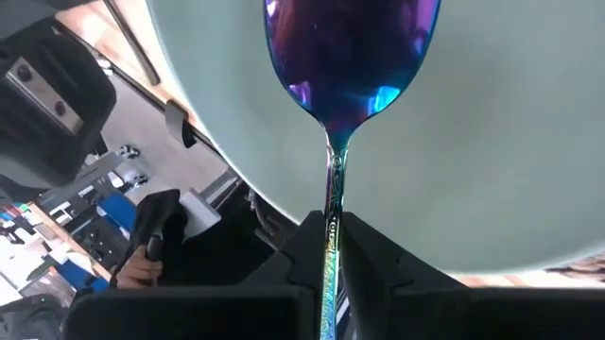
i need the depth for the spoon near (350,43) Answer: 8.4 centimeters
